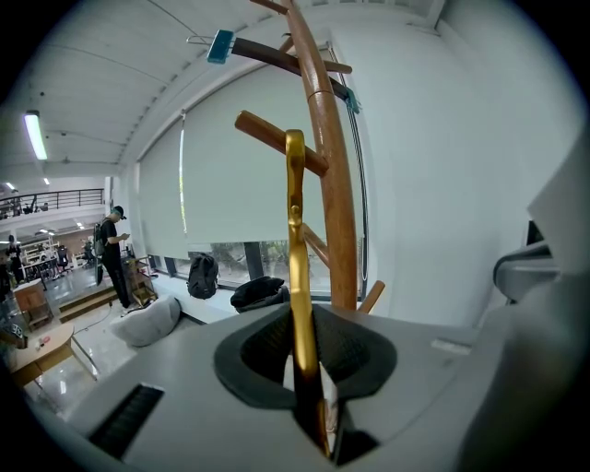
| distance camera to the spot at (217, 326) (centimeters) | 6.3 |
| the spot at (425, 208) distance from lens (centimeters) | 51.9 |
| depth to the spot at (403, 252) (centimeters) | 58.4 |
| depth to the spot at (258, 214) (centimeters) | 100.9 |
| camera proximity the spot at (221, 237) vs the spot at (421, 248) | spot at (421, 248) |
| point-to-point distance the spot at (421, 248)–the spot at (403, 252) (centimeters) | 10.2 |
